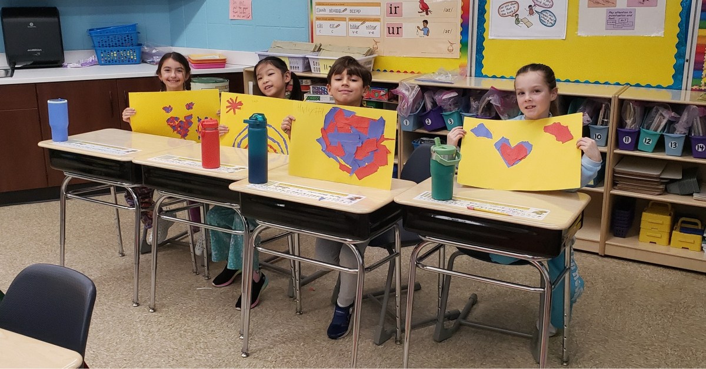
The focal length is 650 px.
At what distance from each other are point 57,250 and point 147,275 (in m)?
0.69

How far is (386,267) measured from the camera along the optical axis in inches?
132

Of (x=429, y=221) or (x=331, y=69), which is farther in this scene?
(x=331, y=69)

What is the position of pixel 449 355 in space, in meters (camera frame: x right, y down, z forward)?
(0.37, 0.67, 2.52)

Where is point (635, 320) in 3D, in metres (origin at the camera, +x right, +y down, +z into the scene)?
(1.22, 0.59, 2.80)

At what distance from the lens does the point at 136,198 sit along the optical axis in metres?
2.83

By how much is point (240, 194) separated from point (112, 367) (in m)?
0.83

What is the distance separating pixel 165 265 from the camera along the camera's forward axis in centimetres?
346

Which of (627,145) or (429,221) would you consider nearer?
(429,221)

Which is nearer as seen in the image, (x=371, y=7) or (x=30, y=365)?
(x=30, y=365)

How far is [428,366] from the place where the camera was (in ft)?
8.05

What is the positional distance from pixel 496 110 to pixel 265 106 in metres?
1.42

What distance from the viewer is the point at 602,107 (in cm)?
338

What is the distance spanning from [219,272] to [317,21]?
208 centimetres

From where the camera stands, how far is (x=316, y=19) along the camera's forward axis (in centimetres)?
460

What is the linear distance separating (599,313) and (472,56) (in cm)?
180

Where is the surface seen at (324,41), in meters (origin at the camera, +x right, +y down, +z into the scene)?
(-0.20, -1.01, 4.59)

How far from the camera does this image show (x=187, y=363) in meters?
2.48

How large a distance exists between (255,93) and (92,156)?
2.69 feet

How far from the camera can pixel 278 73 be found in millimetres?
3162

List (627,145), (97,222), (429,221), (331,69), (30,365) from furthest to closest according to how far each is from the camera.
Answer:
(97,222) > (627,145) > (331,69) > (429,221) > (30,365)

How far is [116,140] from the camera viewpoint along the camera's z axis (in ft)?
10.3

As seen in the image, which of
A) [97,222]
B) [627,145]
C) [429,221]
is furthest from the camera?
[97,222]
